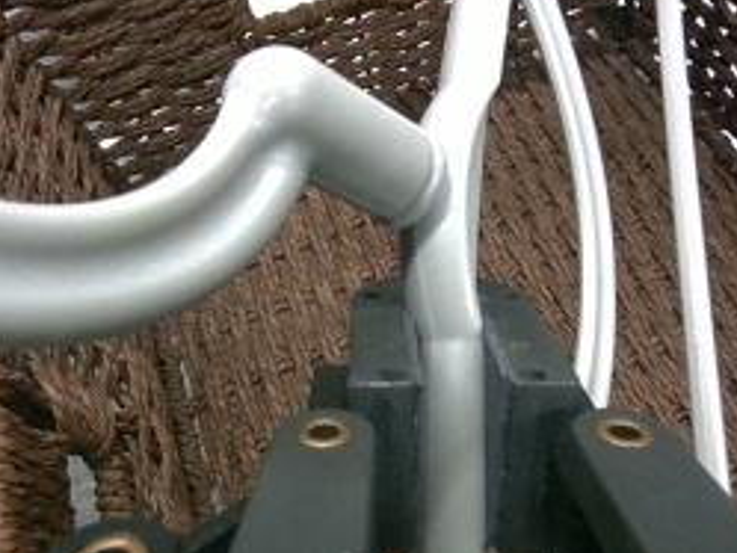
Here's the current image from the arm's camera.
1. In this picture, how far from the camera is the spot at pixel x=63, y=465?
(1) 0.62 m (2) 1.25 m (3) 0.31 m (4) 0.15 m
4
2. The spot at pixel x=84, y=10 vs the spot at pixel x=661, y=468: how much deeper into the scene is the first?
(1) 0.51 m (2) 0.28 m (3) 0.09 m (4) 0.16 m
4
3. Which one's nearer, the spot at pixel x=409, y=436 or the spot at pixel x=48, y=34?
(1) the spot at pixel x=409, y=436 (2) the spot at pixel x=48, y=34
1
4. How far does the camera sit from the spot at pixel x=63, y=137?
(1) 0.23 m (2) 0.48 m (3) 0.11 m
1
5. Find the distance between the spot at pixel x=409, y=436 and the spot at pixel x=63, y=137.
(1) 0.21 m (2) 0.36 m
1
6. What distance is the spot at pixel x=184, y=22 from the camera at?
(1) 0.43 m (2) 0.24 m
2
